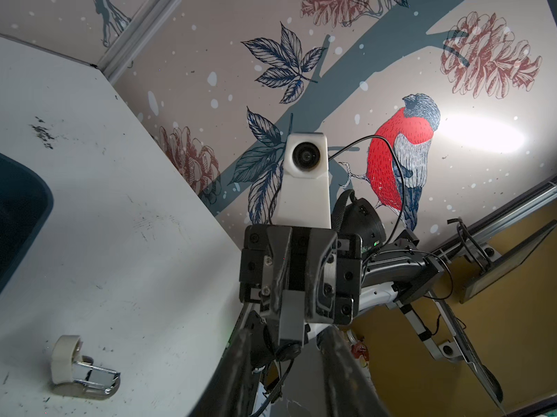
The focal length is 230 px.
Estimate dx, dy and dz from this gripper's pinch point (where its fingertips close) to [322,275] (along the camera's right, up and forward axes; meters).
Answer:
(0.030, 0.003, 0.077)

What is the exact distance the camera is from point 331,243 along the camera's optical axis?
0.164 metres

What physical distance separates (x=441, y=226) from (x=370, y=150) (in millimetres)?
310

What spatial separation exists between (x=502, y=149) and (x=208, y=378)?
33.14 inches

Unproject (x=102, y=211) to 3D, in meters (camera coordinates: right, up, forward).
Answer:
(-0.309, -0.004, 0.424)

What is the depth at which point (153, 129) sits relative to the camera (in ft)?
2.426

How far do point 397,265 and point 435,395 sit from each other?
923 millimetres

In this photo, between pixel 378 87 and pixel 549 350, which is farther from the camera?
pixel 549 350

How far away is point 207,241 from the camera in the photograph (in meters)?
0.619

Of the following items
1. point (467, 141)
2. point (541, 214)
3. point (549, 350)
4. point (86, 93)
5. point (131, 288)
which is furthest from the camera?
point (549, 350)

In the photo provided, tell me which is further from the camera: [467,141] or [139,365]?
[467,141]

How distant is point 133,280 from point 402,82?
0.707 meters

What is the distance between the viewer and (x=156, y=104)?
0.715 meters

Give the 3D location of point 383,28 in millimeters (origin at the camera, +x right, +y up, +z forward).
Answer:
(254, 405, 549)

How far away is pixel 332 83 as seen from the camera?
60.2 cm

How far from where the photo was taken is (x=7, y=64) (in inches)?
17.07

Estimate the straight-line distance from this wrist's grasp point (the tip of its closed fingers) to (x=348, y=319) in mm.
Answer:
105

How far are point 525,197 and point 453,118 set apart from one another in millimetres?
297

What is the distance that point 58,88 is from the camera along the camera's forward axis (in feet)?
1.644

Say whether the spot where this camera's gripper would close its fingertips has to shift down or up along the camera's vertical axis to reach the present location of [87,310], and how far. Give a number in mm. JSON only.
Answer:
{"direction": "down", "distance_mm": 78}

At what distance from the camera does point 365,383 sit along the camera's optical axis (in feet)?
0.217

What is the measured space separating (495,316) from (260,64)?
1081mm

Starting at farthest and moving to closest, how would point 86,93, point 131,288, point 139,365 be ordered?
1. point 86,93
2. point 131,288
3. point 139,365

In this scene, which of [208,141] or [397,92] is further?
[208,141]

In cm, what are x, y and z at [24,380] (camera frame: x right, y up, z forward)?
(-25.4, -16.1, 24.8)

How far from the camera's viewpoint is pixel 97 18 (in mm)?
582

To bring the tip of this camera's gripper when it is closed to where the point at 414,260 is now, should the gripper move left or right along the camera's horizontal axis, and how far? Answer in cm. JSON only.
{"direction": "right", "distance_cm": 22.0}
